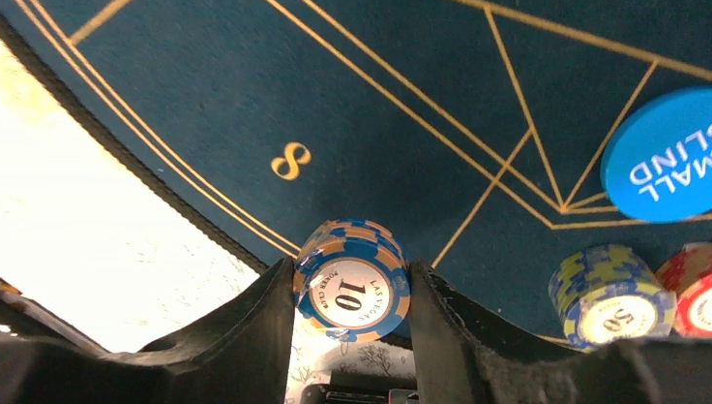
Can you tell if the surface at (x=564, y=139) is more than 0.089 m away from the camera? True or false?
True
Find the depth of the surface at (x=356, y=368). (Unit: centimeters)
Approximately 23.0 cm
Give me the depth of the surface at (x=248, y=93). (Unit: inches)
Approximately 6.0 in
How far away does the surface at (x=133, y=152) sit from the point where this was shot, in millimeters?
Approximately 168 mm
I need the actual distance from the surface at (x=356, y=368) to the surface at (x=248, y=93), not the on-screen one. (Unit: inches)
Approximately 6.2 in
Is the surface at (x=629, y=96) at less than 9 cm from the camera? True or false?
False
